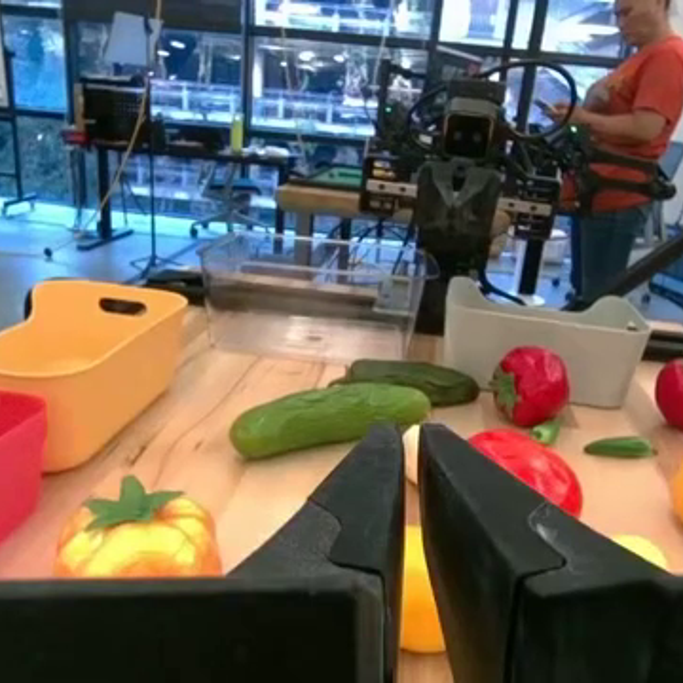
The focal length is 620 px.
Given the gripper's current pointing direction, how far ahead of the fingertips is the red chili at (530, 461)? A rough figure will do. 22 centimetres.
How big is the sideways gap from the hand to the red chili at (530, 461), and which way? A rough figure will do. Right by 9 centimetres.
